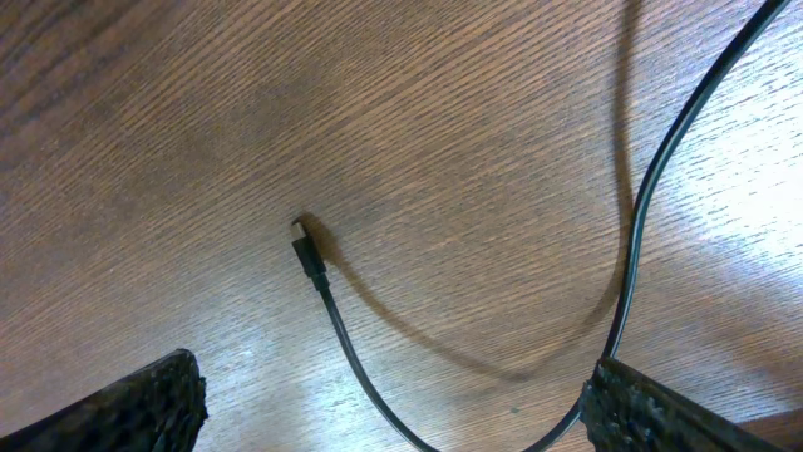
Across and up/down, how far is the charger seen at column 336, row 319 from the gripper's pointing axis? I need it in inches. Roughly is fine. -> Left 1 in, down 2 in
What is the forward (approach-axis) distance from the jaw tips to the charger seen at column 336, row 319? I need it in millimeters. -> About 78 mm
